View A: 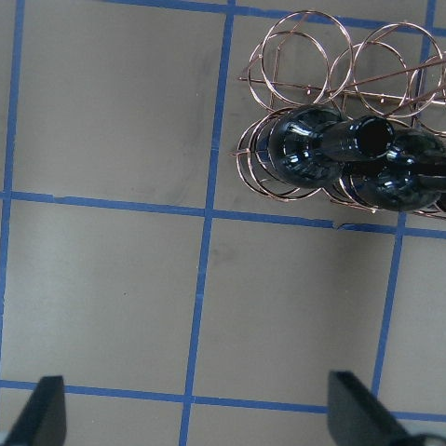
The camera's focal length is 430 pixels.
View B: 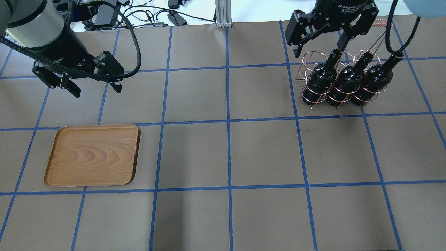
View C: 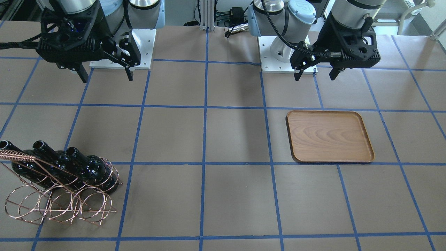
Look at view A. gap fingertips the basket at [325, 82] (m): 0.41
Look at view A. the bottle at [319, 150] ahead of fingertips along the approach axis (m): 0.17
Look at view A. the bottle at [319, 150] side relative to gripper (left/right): right
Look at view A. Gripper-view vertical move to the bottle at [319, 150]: up
